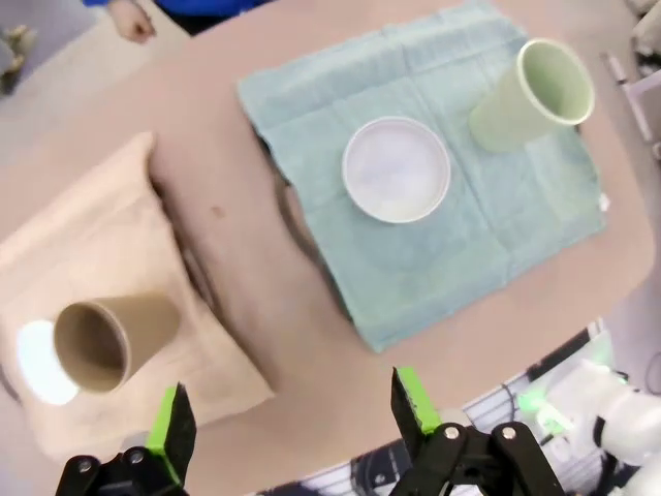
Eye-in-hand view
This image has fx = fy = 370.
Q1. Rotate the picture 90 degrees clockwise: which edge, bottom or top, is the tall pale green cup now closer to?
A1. bottom

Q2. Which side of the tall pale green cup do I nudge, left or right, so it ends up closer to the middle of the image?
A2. right

